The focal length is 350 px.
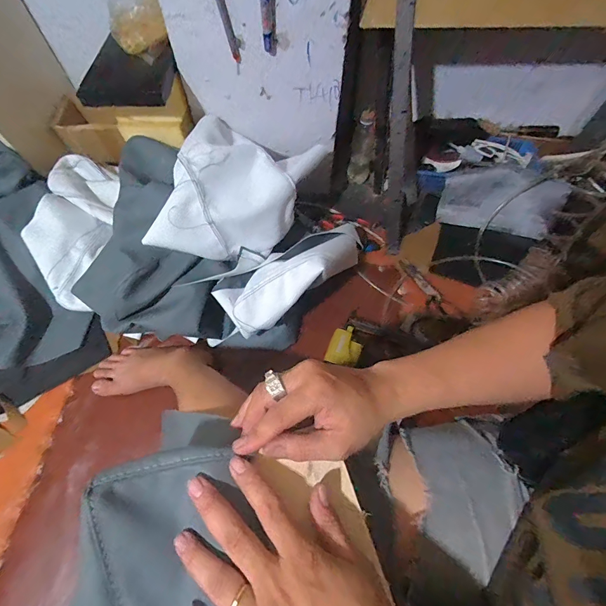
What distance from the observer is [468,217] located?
0.87m

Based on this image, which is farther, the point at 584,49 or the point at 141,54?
the point at 584,49

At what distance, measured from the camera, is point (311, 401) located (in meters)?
0.30

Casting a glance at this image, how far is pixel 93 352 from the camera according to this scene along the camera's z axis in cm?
76.3

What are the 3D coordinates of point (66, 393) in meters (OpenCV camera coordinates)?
(-0.495, 0.186, 0.710)

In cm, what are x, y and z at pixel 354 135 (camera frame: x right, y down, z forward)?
(12.6, -42.7, 88.1)

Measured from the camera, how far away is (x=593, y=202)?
708 millimetres

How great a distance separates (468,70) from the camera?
80.7cm

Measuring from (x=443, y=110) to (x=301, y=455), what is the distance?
95.4cm

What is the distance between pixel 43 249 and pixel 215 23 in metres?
0.57

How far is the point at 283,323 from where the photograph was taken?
0.73 meters

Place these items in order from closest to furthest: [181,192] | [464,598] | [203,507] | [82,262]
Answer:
[203,507] → [464,598] → [181,192] → [82,262]

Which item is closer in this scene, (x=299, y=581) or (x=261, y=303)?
(x=299, y=581)

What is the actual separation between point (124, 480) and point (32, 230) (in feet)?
2.25

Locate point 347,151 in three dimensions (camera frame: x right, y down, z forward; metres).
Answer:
(0.111, -0.394, 0.904)

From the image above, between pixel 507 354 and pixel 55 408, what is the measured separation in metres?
0.80

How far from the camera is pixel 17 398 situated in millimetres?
688

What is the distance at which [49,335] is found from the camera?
73.1 cm

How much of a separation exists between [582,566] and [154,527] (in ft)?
1.01

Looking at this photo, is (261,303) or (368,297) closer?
(261,303)

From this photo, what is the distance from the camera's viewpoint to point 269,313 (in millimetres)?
645

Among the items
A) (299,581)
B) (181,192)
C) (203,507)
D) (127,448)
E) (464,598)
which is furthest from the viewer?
(127,448)

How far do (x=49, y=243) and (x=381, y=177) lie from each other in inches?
31.89
